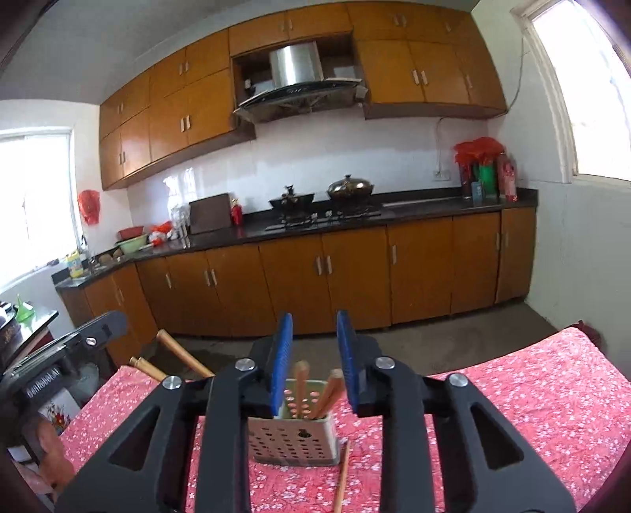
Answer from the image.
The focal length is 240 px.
Question: dist point column 322, row 356 to point column 163, row 212? Report lengths in metres.
Answer: Close to 1.99 m.

Question: nearer the camera? point column 332, row 137 or point column 136, row 219
Answer: The nearer one is point column 332, row 137.

Question: Give me the depth of point column 402, row 61. Report lengths in metres.
Answer: Somewhere near 1.17 m.

Question: Please report the distance between the lens and point column 322, row 356. Report lengths in metres.
Answer: Close to 1.41 m.

Question: Camera-to-point column 131, row 206 range? Report lengths in metres.
Answer: 2.08 m, roughly.

